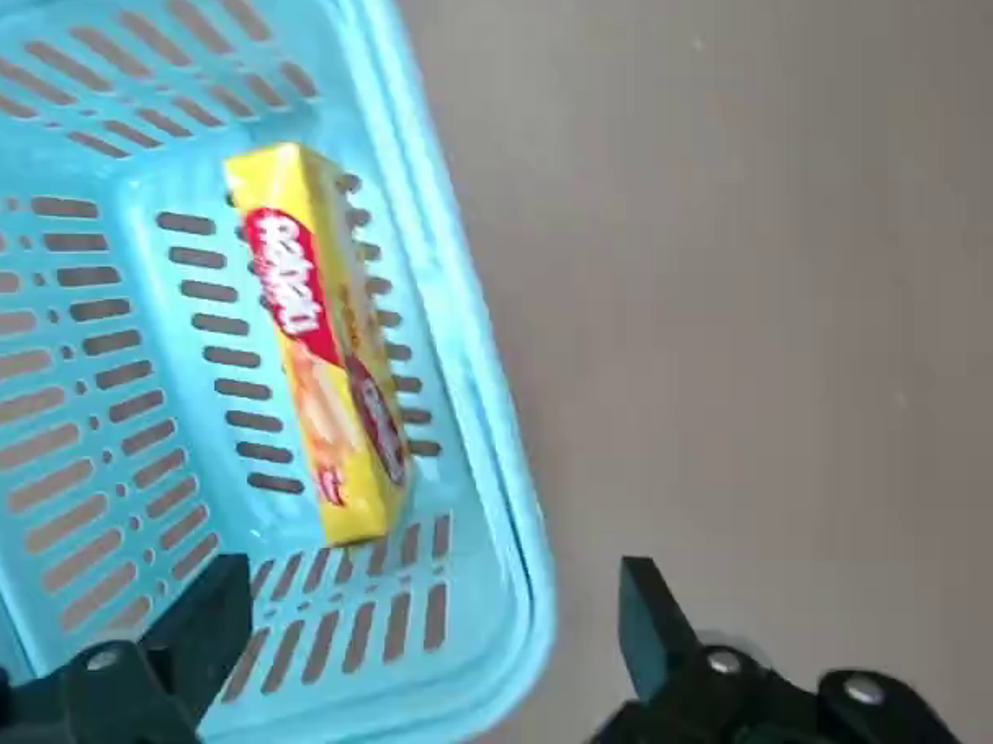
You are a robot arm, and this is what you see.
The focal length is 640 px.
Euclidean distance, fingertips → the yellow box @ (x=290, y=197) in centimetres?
Roughly 20.7 cm
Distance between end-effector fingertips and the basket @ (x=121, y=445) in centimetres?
Roughly 25.9 cm
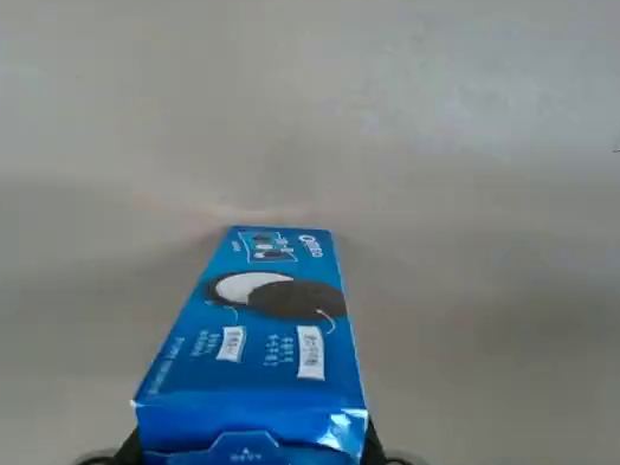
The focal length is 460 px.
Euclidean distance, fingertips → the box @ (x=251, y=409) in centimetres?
Roughly 5.3 cm
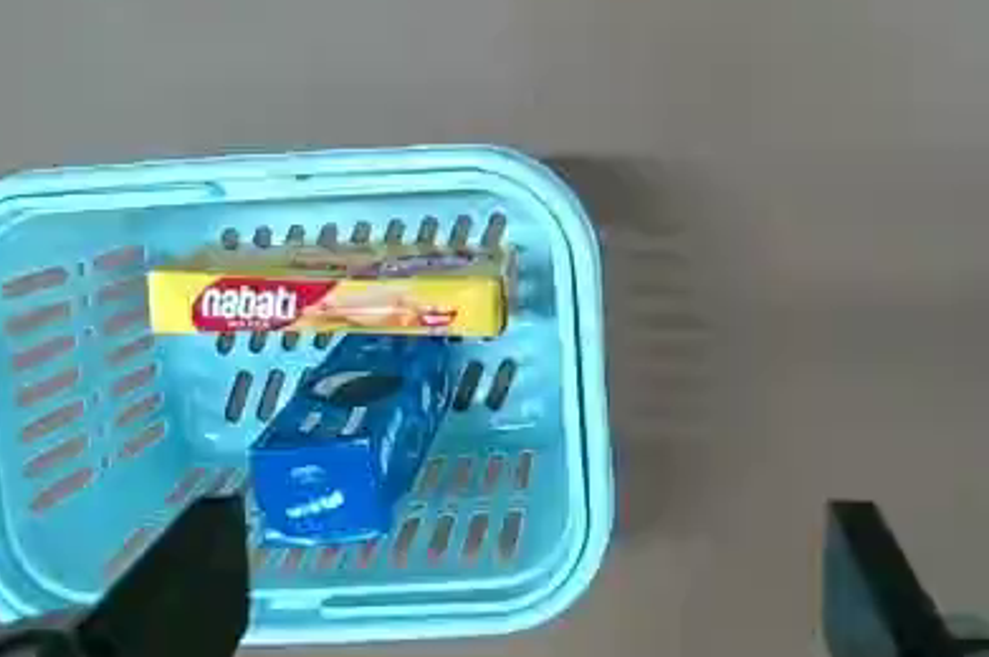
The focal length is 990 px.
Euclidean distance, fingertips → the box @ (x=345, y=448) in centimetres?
Roughly 33.0 cm
